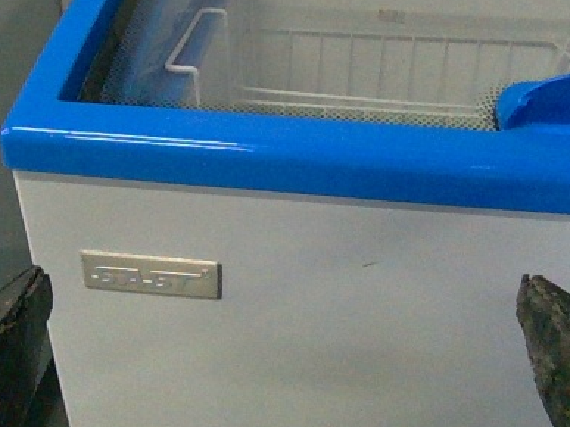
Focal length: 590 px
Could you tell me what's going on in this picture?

Two dark gripper fingers frame the front of a white, chest-style unit, like a chest freezer, with a blue rim, a metal nameplate and a white wire basket inside.

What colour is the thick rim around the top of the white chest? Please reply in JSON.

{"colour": "blue"}

The point at 457,189 vs the point at 535,284, which is nearer the lens?

The point at 535,284.

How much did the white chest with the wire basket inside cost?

The photo can't tell me that.

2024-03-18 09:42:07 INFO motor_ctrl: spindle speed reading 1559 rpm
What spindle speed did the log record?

1559 rpm

Can you tell how far the point at 364,267 is from the camera? Roughly is fine. Don't use digits.

Two hundred seventy-eight millimetres.

Could you check which is nearer to the camera, the fridge at 349,153 or the point at 286,283?

The fridge at 349,153.

